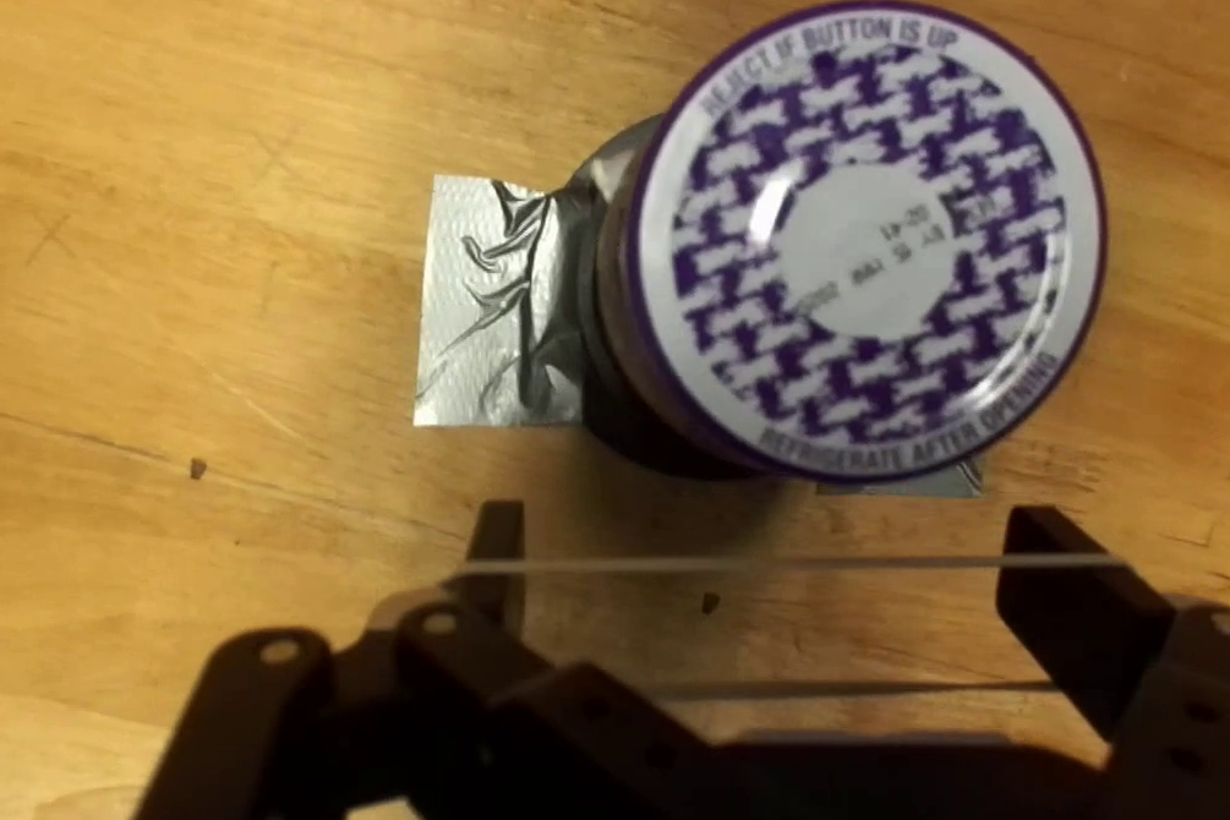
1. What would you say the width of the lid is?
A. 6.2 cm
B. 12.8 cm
A.
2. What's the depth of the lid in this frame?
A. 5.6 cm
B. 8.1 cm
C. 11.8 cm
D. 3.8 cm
C.
